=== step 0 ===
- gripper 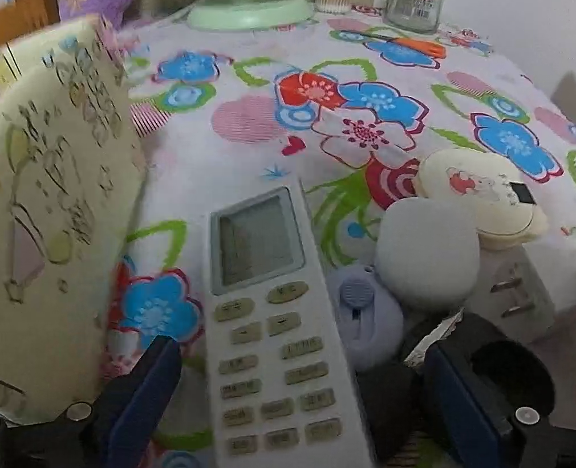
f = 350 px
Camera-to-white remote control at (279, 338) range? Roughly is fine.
Approximately 4 in.

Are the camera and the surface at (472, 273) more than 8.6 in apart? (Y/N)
N

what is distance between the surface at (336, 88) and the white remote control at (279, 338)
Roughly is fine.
Roughly 9 in.

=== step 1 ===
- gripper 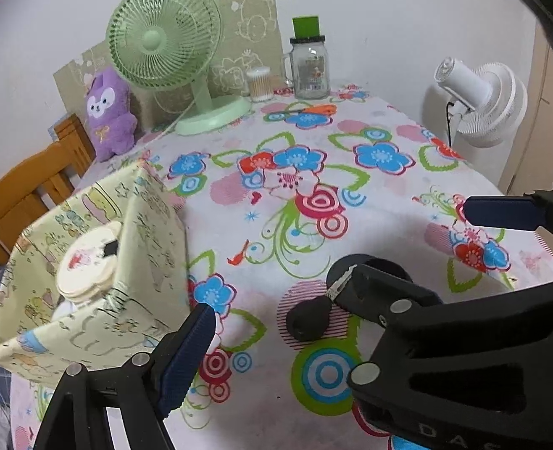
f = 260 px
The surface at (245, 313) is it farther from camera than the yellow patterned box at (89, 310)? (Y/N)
Y

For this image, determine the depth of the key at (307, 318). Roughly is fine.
Close to 7 in.

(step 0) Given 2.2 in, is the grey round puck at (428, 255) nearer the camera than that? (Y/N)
N

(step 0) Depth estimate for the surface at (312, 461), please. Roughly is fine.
3 in, roughly.

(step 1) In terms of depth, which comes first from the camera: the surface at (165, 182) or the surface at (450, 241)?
It looks like the surface at (450, 241) is nearer.

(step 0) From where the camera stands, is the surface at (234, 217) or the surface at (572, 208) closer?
The surface at (234, 217) is nearer the lens.

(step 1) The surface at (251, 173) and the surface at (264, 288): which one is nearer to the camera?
That would be the surface at (264, 288).

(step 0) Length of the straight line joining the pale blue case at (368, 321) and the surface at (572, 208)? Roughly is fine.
They're about 7 in apart.

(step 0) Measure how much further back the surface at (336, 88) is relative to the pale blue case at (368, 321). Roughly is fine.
Looks like 5 in.

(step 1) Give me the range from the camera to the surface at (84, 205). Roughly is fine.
Roughly 8 in from the viewpoint.

